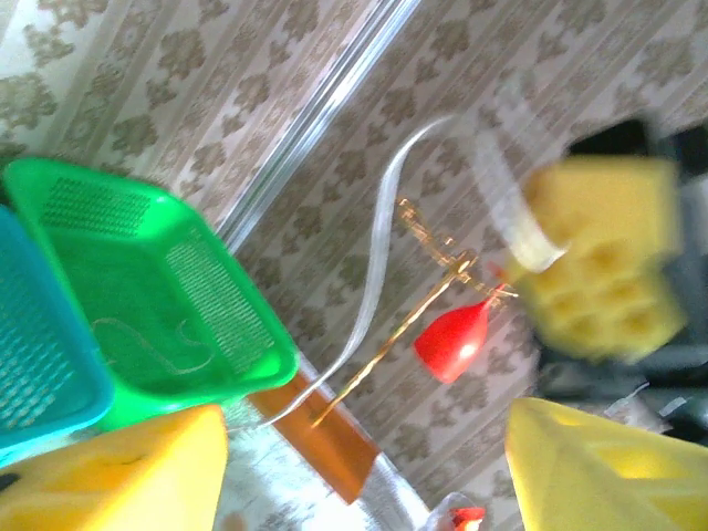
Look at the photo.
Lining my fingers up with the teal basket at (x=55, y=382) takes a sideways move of 25.1cm to the left.
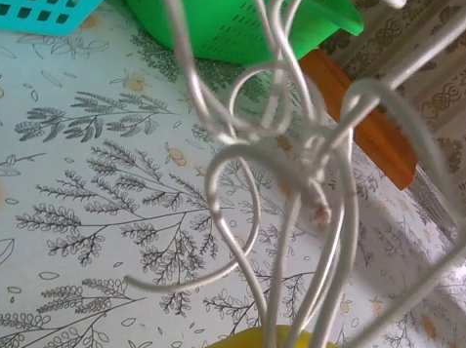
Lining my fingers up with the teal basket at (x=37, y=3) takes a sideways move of 12.1cm to the left.
